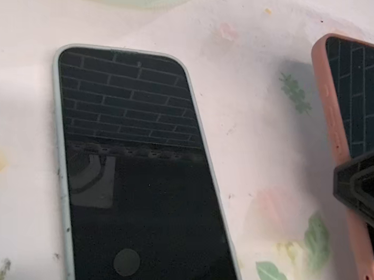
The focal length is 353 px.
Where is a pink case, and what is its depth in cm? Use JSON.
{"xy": [368, 129], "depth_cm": 19.6}
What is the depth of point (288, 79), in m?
0.27
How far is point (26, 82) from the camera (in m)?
0.17
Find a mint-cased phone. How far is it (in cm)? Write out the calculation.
Position in the image: (147, 212)
Edges: (62, 218), (221, 210)
Apparent size = sqrt((221 - 62)^2 + (218 - 210)^2) = 159 px
Actual size: about 7.3 cm
Depth = focal length * actual size / apparent size = 353 * 7.3 / 159 = 16.2 cm
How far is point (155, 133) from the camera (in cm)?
18.2
